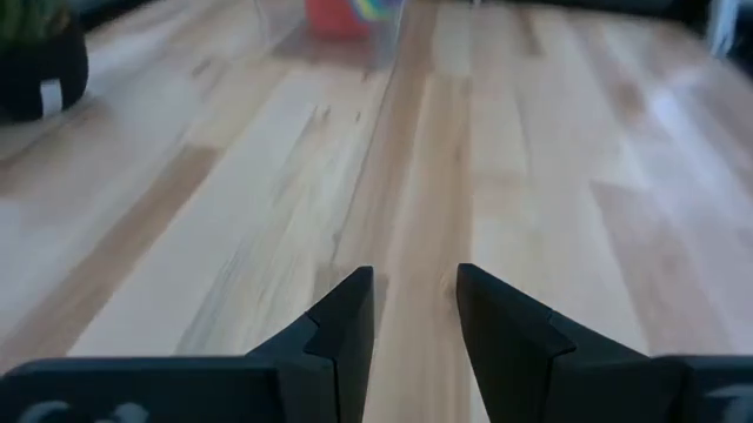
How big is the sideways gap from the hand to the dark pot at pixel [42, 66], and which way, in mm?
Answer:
About 240 mm to the left.
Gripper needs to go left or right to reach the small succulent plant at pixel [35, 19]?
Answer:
Should be left.
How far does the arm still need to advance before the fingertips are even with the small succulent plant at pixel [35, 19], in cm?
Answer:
That'd be 16.9 cm.
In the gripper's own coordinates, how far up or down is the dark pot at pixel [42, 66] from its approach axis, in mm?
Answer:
It's 63 mm up in the gripper's frame.
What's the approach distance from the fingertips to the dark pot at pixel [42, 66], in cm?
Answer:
Around 17.8 cm to go.
